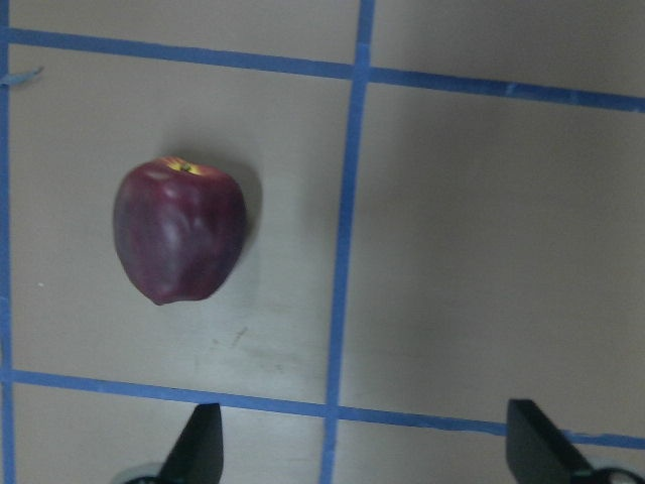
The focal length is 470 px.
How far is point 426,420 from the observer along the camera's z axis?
13.60 inches

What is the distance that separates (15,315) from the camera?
336 millimetres

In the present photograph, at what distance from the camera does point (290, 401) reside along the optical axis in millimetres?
344

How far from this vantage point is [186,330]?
337 mm

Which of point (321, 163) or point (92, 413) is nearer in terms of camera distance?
point (321, 163)

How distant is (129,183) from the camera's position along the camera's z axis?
10.76 inches

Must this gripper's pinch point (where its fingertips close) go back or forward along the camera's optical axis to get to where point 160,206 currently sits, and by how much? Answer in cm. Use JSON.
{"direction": "forward", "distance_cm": 10.7}

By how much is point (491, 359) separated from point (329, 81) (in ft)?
0.74

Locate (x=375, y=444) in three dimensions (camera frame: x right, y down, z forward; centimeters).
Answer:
(3.7, 14.9, 34.9)

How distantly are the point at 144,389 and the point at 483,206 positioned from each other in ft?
0.91

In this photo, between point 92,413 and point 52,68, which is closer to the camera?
point 52,68

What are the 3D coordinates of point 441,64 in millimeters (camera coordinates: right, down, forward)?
(76, -118, 306)

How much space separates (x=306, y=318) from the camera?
335 mm

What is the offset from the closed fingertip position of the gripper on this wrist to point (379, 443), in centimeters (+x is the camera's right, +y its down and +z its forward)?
(2.8, 9.1, 18.9)

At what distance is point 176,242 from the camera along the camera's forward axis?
271 mm

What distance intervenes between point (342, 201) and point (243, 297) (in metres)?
0.10

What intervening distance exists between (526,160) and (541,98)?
0.135 feet

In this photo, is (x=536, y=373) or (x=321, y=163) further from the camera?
(x=536, y=373)

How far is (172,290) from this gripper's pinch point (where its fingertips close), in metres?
0.16

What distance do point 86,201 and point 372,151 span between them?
200 millimetres

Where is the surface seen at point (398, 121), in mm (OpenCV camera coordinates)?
(49, -82, 313)

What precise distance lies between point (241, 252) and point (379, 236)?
0.10m

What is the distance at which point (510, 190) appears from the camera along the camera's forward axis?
319 mm

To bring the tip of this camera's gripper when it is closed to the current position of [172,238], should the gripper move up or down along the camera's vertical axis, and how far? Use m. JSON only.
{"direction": "up", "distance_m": 0.061}

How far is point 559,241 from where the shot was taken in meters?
0.32
